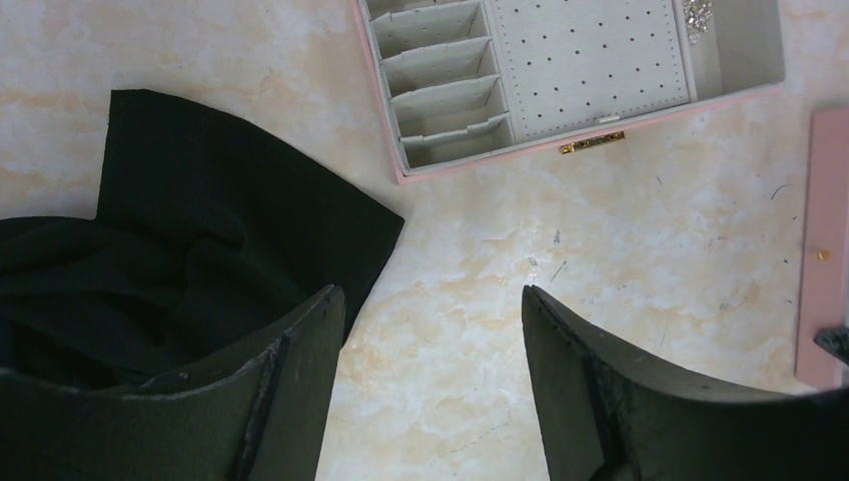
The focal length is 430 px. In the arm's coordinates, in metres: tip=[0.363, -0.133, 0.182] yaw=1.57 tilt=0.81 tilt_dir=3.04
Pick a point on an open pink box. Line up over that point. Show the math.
Open pink box: at (542, 80)
Spot straight below the gripper: (407, 253)
Offset right in the picture ≈ 0.069 m
Offset up in the picture ≈ 0.101 m
Picture right, in the arm's axes = (cos(yaw), sin(yaw)) = (cos(1.57), sin(1.57)) = (0.001, 1.000)
Picture up, in the arm's axes = (-sin(yaw), cos(yaw)) = (-1.000, 0.001)
Move = offset right · picture right + offset up · picture up = 0.069 · (0.001, 1.000) + 0.101 · (-1.000, 0.001) = (-0.101, 0.069) m
Target = tip + move = (0.363, -0.133) + (-0.101, 0.069) = (0.262, -0.064) m
Length of the move = √((-0.101)² + 0.069²) = 0.122 m
Lined up before the move (within 0.02 m)? 0.122 ≥ 0.02, so no
